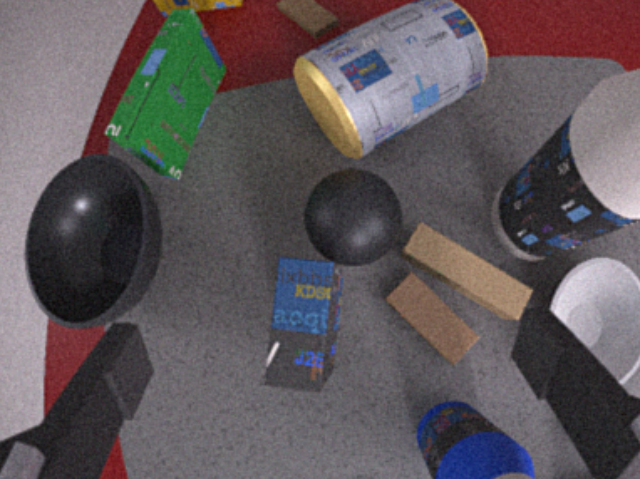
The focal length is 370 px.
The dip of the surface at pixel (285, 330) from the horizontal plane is 0°.
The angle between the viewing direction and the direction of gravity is 14°.
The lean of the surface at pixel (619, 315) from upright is 48°.
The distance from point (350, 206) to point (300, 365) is 0.082 m.
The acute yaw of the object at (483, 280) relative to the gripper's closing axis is 34°.
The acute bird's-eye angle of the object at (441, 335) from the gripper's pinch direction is 48°.
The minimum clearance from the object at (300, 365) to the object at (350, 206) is 0.005 m.
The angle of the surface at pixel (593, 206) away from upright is 0°.
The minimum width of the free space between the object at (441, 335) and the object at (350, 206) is 0.022 m.
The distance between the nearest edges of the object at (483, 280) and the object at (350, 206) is 0.007 m.
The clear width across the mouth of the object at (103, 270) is 0.108 m.
